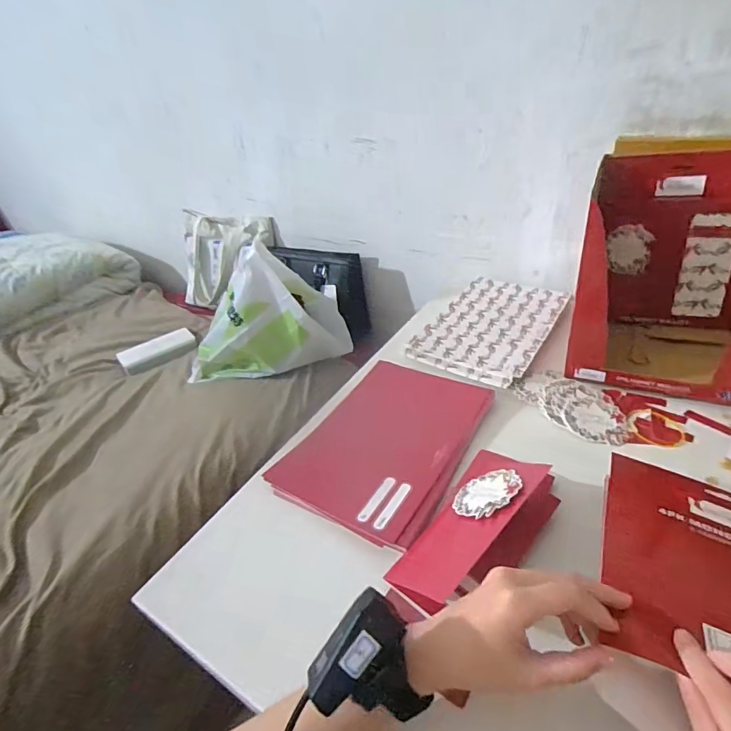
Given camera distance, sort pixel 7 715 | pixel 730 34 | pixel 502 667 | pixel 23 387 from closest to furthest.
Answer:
pixel 502 667 < pixel 7 715 < pixel 730 34 < pixel 23 387

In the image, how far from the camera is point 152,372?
101.4 cm

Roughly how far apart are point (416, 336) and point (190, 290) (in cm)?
87.5

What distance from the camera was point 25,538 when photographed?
0.641m

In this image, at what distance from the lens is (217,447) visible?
0.752m

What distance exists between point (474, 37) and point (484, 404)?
57.4 cm

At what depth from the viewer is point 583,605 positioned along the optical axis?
0.931 feet

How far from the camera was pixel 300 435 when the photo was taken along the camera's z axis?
0.593 meters

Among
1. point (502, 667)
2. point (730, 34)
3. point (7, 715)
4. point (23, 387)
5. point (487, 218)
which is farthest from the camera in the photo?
point (23, 387)

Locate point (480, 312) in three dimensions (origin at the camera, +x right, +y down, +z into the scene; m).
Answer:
(0.193, -0.089, 0.762)

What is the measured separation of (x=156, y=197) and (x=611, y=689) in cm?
145.3

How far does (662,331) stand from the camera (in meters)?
0.679

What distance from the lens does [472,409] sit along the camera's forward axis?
0.583 metres

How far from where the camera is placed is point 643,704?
0.891 feet

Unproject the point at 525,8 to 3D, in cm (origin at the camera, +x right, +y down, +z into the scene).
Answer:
(23.1, -51.6, 65.2)

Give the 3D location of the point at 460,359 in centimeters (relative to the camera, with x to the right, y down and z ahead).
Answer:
(13.9, -0.9, 66.1)

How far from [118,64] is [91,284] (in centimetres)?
61.5

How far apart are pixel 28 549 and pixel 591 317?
0.806 metres

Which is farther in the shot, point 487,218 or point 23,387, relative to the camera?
point 23,387

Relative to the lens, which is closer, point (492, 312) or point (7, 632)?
point (7, 632)

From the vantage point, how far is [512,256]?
841mm

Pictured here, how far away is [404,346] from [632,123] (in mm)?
469

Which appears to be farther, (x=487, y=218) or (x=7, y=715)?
(x=487, y=218)
